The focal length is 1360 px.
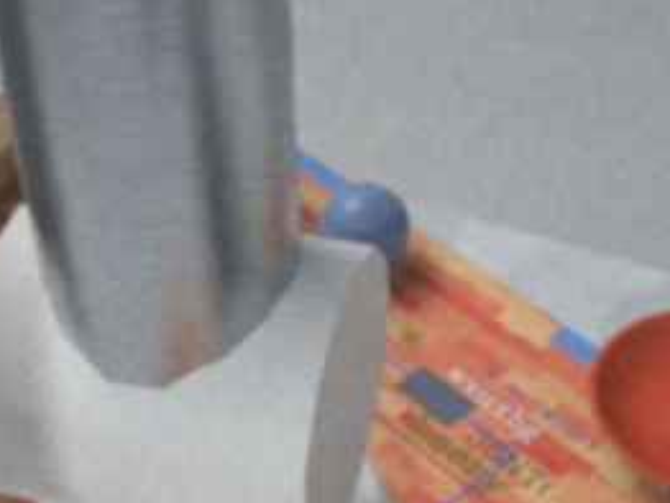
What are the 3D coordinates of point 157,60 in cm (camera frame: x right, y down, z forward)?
(-4.2, -4.5, 32.1)

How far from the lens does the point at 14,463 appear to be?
41.2 cm

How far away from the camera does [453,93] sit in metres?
2.13

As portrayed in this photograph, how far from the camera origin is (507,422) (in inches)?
22.32

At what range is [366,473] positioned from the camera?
1.658ft

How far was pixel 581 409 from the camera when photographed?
1.873ft

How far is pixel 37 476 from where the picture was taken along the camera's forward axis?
1.354 feet

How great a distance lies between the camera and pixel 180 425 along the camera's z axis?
38.9 centimetres

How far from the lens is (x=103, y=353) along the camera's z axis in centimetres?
38.6

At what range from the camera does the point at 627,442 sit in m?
0.55
